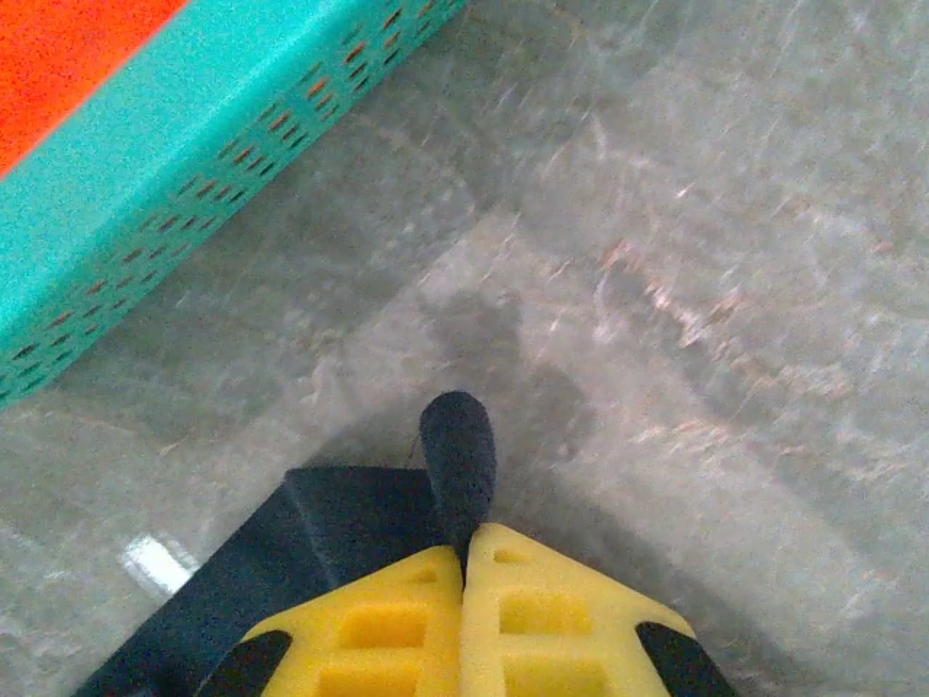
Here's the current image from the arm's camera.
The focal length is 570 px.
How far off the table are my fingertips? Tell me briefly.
The fingertips are 7.6 centimeters off the table.

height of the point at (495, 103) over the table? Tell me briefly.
The point at (495, 103) is 0.0 centimeters above the table.

